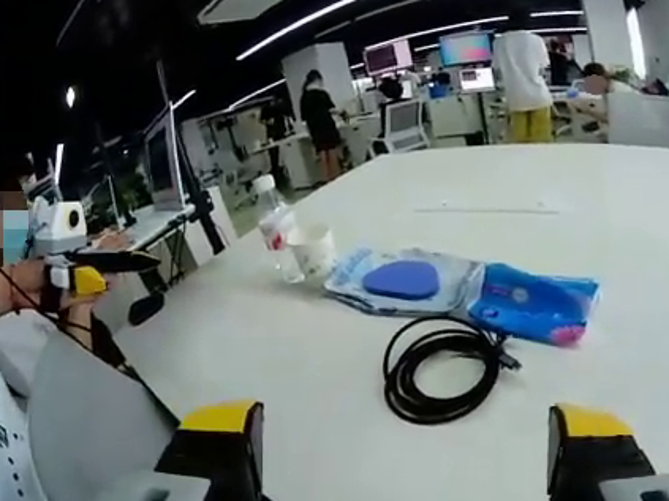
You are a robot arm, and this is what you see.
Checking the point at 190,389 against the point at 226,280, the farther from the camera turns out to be the point at 226,280.
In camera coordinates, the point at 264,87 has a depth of 227.4in.
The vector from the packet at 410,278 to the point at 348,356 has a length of 5.6in.
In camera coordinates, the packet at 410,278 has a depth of 17.2in.
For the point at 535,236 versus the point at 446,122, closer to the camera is the point at 535,236.
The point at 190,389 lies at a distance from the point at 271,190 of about 12.4in.
